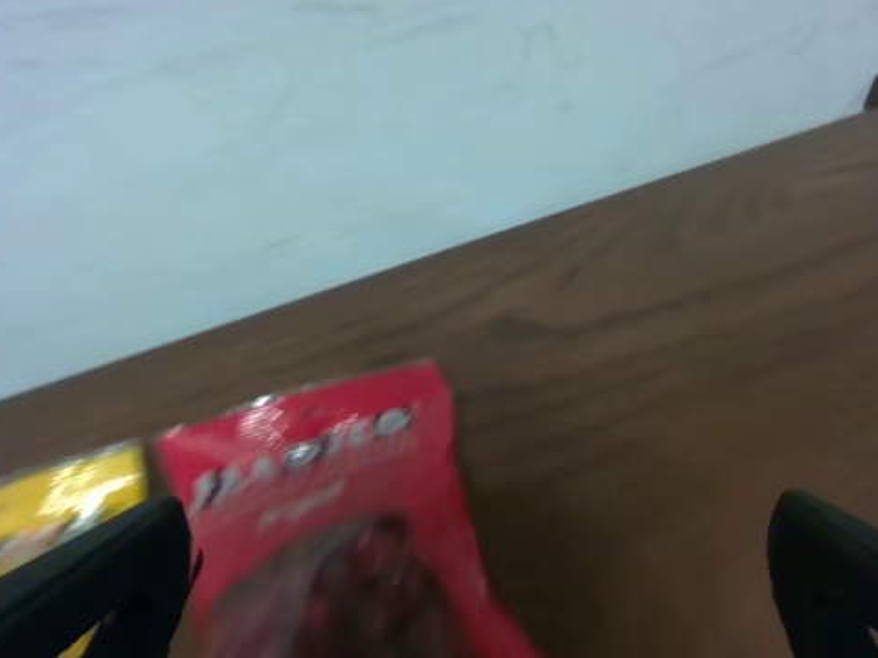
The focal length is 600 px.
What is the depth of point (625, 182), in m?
0.415
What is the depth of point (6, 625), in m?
0.062
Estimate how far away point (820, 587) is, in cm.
8.1
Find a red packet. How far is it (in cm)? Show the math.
Pixel: (315, 476)
Edge pixels: (202, 571), (468, 512)
Size in the image = sqrt((468 - 202)^2 + (571 - 512)^2) = 272 px
Actual size ≈ 9.4 cm
Distance = focal length * actual size / size in the image = 600 * 9.4 / 272 = 20.7 cm
